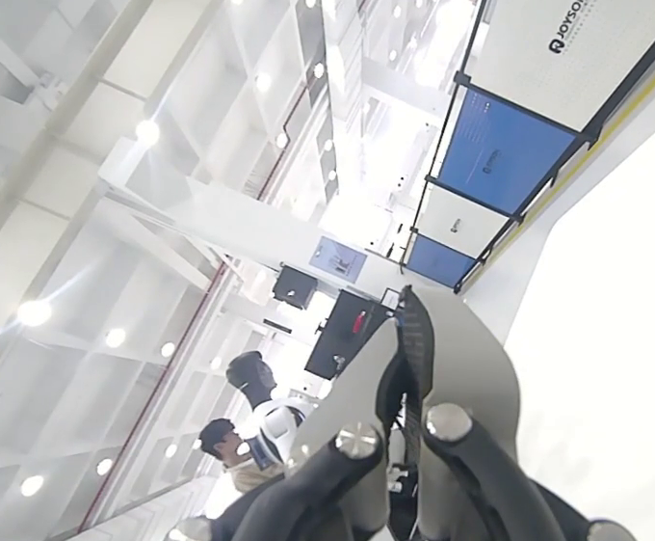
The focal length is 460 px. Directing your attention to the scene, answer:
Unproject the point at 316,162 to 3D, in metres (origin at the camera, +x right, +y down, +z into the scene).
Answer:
(-0.031, -1.721, 7.541)

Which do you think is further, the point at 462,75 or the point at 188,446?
the point at 188,446

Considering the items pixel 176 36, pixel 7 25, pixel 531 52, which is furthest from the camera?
pixel 176 36

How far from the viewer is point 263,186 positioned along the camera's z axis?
24.821 feet

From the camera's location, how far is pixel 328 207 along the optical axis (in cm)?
737.4

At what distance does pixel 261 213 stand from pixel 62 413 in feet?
11.755

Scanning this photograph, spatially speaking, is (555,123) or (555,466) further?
(555,123)

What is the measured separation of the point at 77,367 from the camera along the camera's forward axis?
5846 mm

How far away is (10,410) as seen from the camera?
17.125 ft

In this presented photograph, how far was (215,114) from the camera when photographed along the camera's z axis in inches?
262.86

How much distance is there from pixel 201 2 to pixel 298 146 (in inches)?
89.59

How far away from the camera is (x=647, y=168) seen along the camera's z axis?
1.560 ft

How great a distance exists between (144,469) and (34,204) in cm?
443.2

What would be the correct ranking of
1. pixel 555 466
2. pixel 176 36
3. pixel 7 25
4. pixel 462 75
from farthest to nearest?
pixel 176 36 > pixel 7 25 > pixel 462 75 > pixel 555 466

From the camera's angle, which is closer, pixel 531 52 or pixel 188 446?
pixel 531 52

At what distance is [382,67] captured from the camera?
680.0 centimetres

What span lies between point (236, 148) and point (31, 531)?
5932 millimetres

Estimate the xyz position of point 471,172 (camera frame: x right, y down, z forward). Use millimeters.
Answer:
(1354, -877, 3870)

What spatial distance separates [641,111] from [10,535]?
7816 mm

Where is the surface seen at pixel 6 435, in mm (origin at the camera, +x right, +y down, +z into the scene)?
(-3396, 1841, 5261)

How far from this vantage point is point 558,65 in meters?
2.623

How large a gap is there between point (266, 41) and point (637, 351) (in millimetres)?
7269

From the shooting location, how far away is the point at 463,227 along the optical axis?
15.192 ft
